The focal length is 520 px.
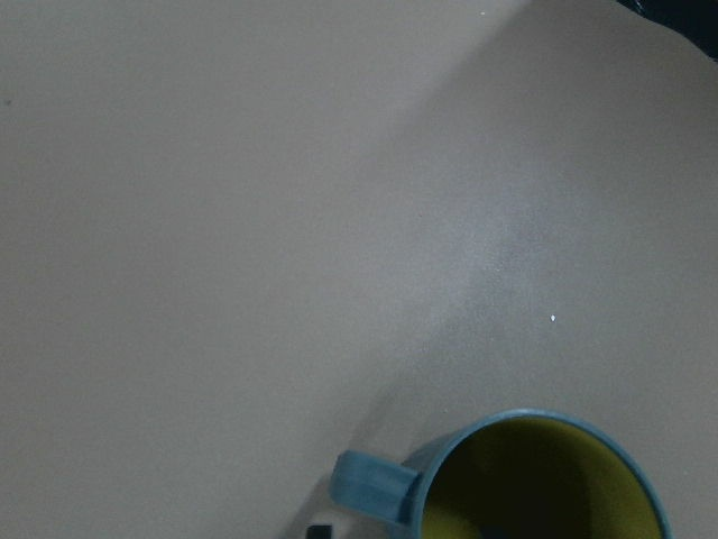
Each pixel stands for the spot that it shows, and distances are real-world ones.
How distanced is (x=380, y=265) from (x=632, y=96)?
0.711ft

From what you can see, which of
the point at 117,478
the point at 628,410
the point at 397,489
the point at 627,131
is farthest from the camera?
the point at 627,131

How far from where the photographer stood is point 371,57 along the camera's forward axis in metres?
0.345

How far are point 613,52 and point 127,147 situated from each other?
0.331 metres

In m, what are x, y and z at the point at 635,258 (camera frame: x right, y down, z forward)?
(0.164, -0.005, 0.308)

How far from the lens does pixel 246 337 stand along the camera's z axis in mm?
271

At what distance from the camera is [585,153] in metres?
0.332

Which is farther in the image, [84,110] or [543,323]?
[84,110]

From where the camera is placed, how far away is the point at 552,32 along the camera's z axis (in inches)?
14.45

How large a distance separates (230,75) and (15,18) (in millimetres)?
146

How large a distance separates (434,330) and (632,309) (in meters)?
0.116

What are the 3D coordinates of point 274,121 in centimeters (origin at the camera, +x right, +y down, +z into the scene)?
(-5.3, -9.0, 32.1)

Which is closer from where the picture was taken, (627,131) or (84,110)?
(84,110)

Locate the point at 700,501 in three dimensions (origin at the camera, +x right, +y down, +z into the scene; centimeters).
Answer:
(17.2, 11.8, 26.1)

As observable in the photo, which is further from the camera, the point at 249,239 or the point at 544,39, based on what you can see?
the point at 544,39

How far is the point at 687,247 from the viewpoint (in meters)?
0.313

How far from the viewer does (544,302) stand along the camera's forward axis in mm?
293

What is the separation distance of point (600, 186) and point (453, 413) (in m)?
0.172

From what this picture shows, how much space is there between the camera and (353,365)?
0.271m

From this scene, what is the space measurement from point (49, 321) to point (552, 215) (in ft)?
0.937

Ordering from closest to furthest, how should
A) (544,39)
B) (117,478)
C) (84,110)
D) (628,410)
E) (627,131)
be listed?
(117,478)
(628,410)
(84,110)
(627,131)
(544,39)

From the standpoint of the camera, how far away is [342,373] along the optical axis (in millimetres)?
269

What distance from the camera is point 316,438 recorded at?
256 mm
